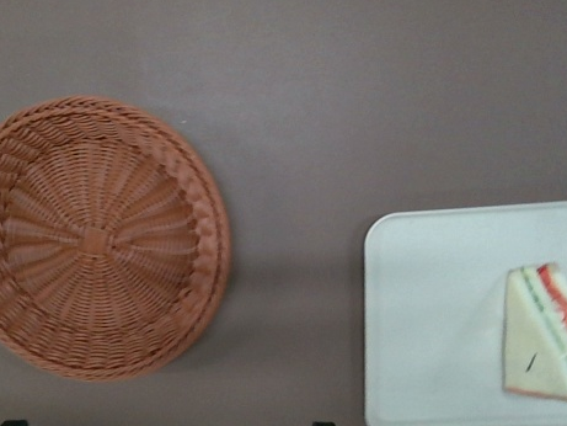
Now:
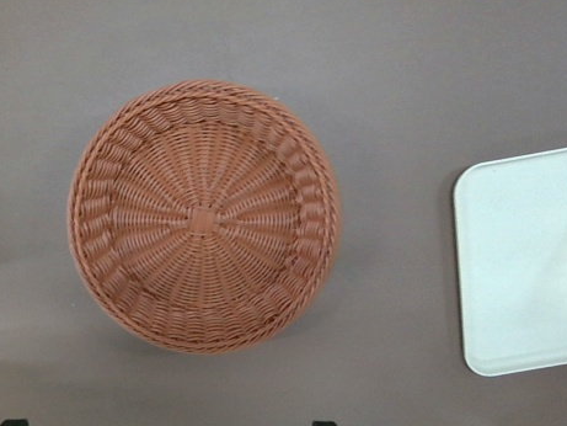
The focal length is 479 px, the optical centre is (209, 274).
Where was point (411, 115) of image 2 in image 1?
[326, 153]
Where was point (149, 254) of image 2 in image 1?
[41, 269]
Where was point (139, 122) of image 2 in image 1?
[30, 133]
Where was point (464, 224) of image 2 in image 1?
[374, 275]
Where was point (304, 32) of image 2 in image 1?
[217, 56]
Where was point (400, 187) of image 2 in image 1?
[309, 229]
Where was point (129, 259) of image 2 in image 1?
[21, 272]
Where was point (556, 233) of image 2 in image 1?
[474, 296]
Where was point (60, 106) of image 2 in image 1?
out of view
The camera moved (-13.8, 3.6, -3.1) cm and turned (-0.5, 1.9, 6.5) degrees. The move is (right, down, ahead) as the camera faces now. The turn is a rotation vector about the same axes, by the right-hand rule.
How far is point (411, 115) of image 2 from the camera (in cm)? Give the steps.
In image 1: (326, 153)
Lens distortion: small
With the camera's turn undone = (326, 153) rotated by (0.5, -1.9, -6.5) degrees = (295, 138)
Shift in x = 295 - 411 = -116 px
Pixels from centre = 295 - 209 = 86 px
Depth = (focal length * move right - pixels from centre * move ahead) / shift = (479 * (-13.8) - 86 * (-3.1)) / (-116) = (-6610.2 - (-266.6)) / (-116) = -6343.6 / (-116) = 54.7 cm
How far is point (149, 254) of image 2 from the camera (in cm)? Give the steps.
In image 1: (41, 269)
Lens distortion: small
With the camera's turn undone = (41, 269) rotated by (0.5, -1.9, -6.5) degrees = (23, 285)
Shift in x = 23 - 149 = -126 px
Pixels from centre = 23 - 209 = -186 px
Depth = (focal length * move right - pixels from centre * move ahead) / shift = (479 * (-13.8) - (-186) * (-3.1)) / (-126) = (-6610.2 - 576.6) / (-126) = -7186.8 / (-126) = 57.0 cm
